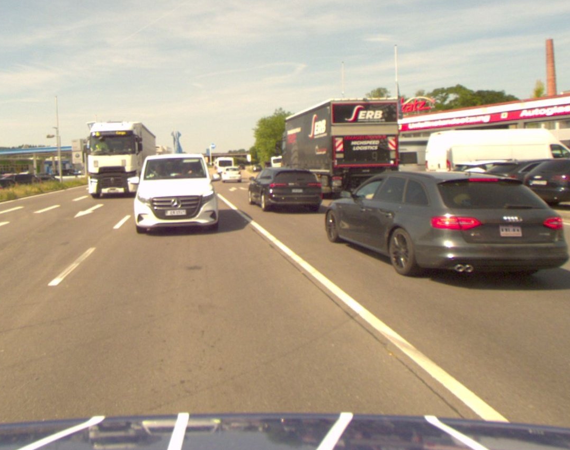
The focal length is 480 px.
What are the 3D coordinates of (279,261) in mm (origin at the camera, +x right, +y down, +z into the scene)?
(-188, 596, 8431)

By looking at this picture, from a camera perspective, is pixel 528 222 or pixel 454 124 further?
pixel 454 124

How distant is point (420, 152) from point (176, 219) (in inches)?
664

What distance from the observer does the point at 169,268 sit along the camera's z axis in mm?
7788

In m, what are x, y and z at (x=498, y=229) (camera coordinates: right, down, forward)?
(2.11, 0.01, 5.59)

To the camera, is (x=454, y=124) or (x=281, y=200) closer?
(x=281, y=200)

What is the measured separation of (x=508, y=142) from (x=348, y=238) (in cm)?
1647

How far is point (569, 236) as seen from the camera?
18.1 ft

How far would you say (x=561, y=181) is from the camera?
14.7m

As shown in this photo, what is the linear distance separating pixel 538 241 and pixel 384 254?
2.22 m

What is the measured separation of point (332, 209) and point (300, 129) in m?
6.49

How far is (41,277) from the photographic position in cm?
713

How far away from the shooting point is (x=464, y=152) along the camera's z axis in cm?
2218

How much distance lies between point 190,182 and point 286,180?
11.3 feet

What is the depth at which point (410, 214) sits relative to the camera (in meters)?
7.18

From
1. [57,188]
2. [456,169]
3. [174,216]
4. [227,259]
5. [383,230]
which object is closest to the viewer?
[383,230]

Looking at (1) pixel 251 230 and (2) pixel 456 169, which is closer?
(1) pixel 251 230

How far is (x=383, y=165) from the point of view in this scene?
1825 centimetres

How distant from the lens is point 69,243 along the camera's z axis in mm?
10212

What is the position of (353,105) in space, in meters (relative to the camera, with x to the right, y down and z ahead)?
(2.22, -4.23, 17.46)

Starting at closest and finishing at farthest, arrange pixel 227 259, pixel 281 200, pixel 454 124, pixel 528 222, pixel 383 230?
pixel 528 222 → pixel 383 230 → pixel 227 259 → pixel 281 200 → pixel 454 124

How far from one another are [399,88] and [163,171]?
40.0 metres

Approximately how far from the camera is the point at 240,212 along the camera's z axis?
650 inches
